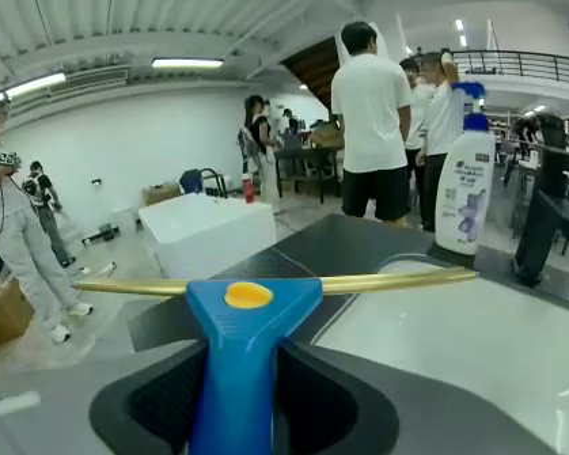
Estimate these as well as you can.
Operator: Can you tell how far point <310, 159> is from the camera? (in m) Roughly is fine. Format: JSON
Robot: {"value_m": 3.5}
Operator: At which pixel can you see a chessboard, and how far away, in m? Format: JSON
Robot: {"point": null, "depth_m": null}
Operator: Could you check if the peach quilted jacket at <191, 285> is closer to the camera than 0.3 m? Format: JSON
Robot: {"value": null}
